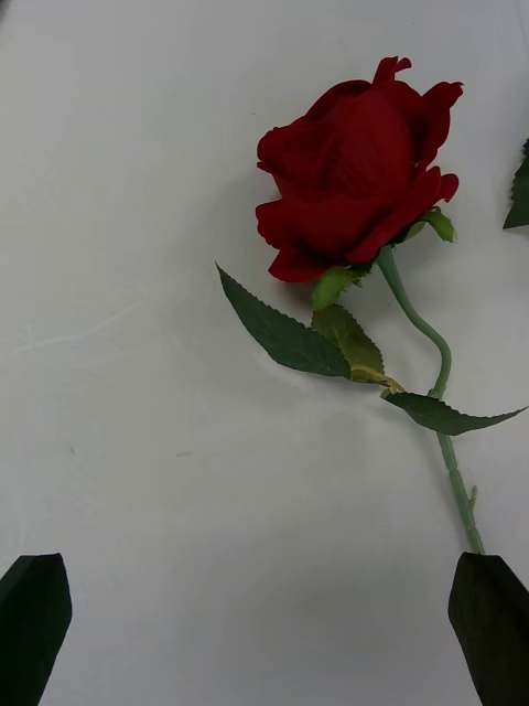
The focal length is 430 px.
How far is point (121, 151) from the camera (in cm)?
20.7
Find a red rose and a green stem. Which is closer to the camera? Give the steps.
Red rose: at (357, 168), depth ≈ 14.9 cm
Green stem: at (386, 260), depth ≈ 18.8 cm
Comparison: 14.9 < 18.8
Closer to the camera: red rose
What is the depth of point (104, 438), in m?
0.21
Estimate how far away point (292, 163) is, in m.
0.16
